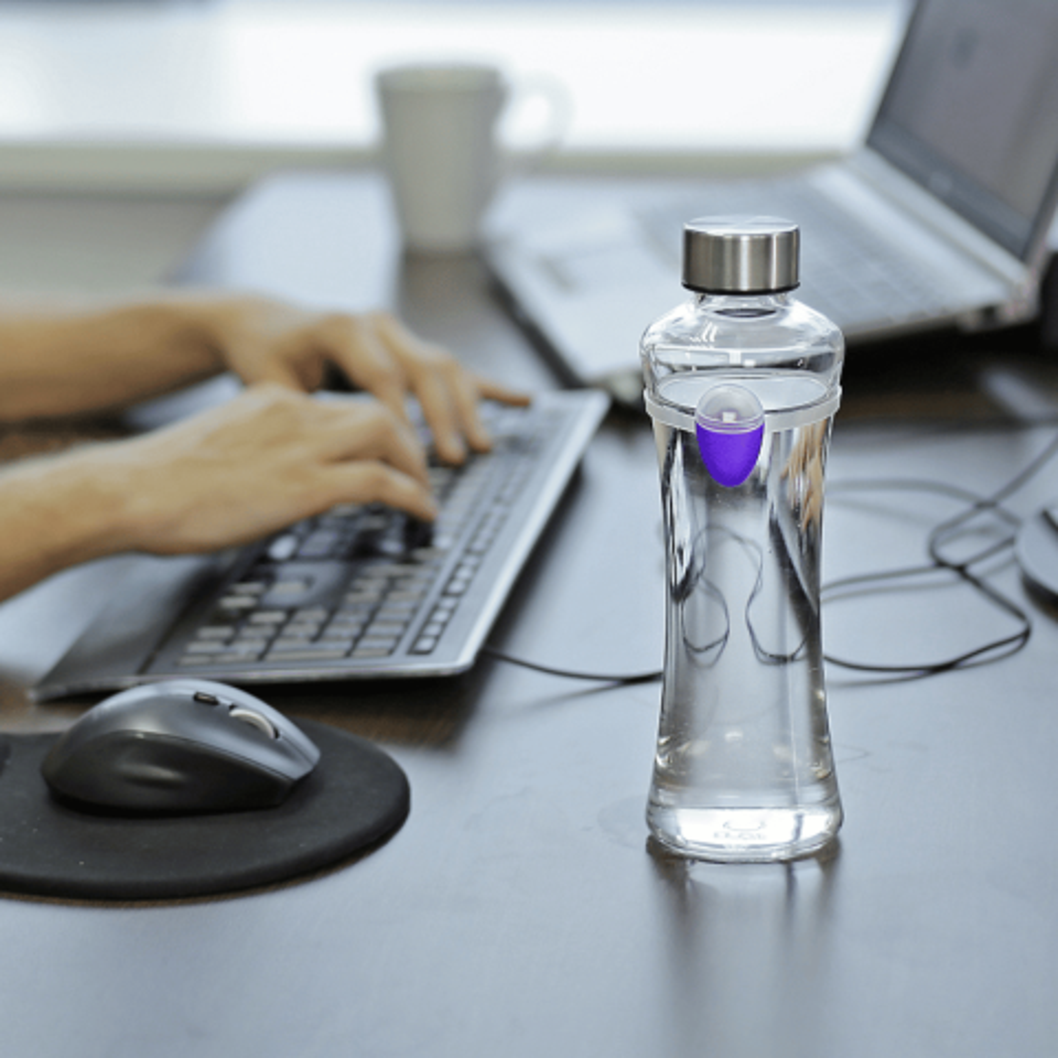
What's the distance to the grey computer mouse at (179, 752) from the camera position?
The grey computer mouse at (179, 752) sits about 779 mm away.
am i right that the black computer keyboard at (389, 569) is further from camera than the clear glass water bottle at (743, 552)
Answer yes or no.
Yes
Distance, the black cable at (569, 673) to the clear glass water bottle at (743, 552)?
It comes to 162 mm.
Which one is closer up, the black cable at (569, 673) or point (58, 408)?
Going with the black cable at (569, 673).
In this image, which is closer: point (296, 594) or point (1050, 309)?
Point (296, 594) is closer.
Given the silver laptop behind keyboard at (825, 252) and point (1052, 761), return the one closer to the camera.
Should be point (1052, 761).
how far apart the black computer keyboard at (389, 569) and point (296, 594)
The distance is about 42 mm.
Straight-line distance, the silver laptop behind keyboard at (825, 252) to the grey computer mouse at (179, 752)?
roughly 659 mm
